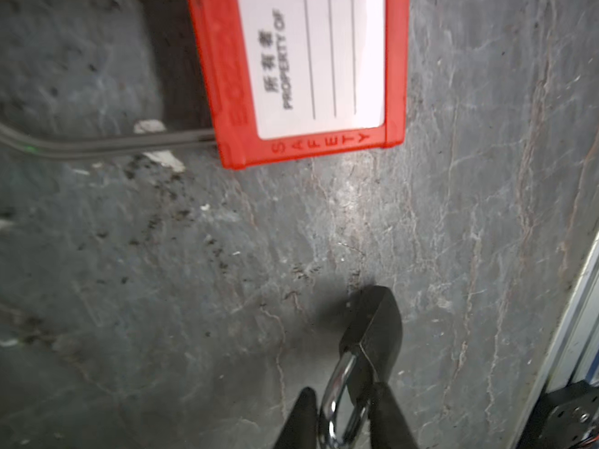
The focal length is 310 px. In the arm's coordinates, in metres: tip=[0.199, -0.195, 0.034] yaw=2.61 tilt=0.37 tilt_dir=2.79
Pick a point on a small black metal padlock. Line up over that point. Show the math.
Small black metal padlock: at (370, 344)
Going straight down, the gripper lands at: (315, 345)
Gap right in the picture: about 0.012 m
Gap up in the picture: about 0.014 m
Picture right, in the arm's axes = (cos(yaw), sin(yaw)) = (cos(2.61), sin(2.61)) = (-0.862, 0.507)
Picture up, in the arm's axes = (-sin(yaw), cos(yaw)) = (-0.507, -0.862)
Move = gap right * picture right + gap up * picture up = 0.012 * (-0.862, 0.507) + 0.014 * (-0.507, -0.862) = (-0.017, -0.006) m
New position = tip + move = (0.199, -0.195) + (-0.017, -0.006) = (0.182, -0.201) m
Length of the move = sqrt((-0.017)^2 + (-0.006)^2) = 0.018 m
Lined up already (within 0.02 m)? 0.018 < 0.02, so yes
